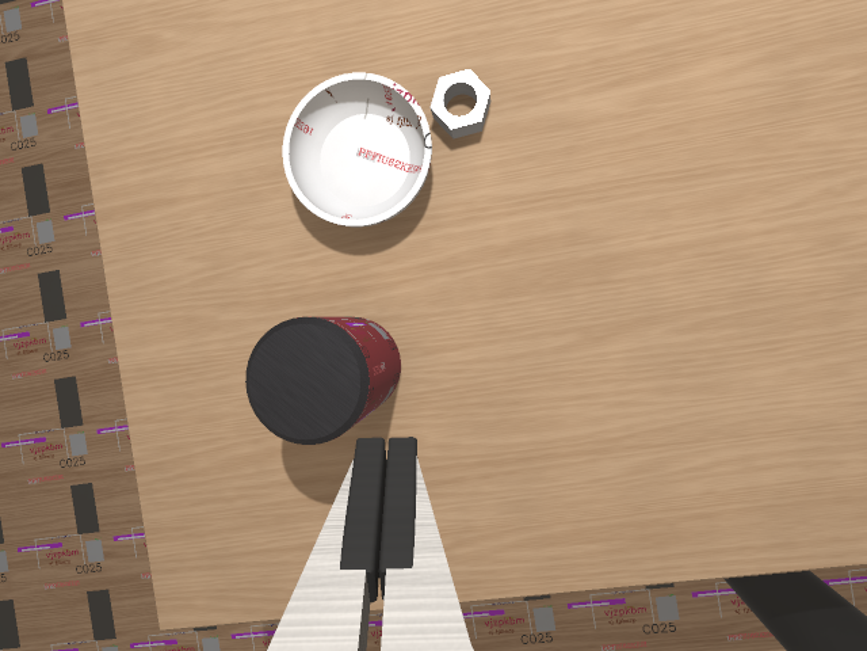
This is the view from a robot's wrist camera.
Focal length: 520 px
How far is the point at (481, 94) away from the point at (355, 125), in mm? 97 mm.
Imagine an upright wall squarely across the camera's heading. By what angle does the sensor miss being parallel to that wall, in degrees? 83 degrees.
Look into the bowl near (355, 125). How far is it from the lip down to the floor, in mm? 25 mm.
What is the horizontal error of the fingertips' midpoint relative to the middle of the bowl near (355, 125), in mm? 167 mm.
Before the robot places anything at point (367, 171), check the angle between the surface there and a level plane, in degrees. 0 degrees.
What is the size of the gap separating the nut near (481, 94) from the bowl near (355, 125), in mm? 9 mm.
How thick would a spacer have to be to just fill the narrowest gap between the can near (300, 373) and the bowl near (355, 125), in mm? 65 mm.
